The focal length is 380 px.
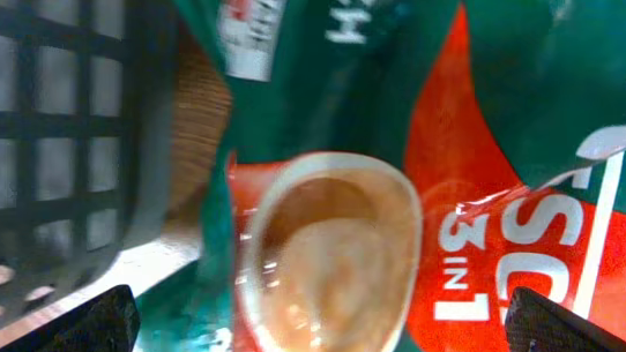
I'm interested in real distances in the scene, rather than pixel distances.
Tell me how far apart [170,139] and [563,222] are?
200 millimetres

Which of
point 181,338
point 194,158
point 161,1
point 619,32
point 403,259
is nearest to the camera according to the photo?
point 619,32

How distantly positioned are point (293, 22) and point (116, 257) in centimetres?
18.2

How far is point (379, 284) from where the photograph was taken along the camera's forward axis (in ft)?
0.286

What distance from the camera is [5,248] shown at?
14.4 cm

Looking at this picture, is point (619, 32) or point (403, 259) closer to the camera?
point (619, 32)

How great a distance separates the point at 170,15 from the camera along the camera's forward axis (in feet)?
0.673

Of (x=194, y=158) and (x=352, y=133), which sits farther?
(x=194, y=158)

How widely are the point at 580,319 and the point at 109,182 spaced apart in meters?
0.189

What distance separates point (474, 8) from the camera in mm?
71

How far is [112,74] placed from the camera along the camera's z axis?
0.173 m

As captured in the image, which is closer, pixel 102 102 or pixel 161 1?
pixel 102 102

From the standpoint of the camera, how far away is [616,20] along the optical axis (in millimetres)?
68

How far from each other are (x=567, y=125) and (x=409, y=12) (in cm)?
4.3

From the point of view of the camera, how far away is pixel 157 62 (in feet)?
0.659

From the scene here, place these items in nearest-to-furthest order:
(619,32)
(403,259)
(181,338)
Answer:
(619,32) < (403,259) < (181,338)

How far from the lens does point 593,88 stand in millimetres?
75

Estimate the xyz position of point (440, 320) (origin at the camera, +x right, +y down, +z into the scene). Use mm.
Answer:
(34, 39, 100)

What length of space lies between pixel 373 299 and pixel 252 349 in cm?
3.2

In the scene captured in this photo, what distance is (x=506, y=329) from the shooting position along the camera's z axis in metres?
0.095

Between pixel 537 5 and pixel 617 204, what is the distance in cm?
6.3

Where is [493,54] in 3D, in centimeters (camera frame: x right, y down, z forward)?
(3.7, -2.5, 7.5)

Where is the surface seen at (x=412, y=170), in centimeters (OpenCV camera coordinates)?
(2.2, -0.1, 8.3)
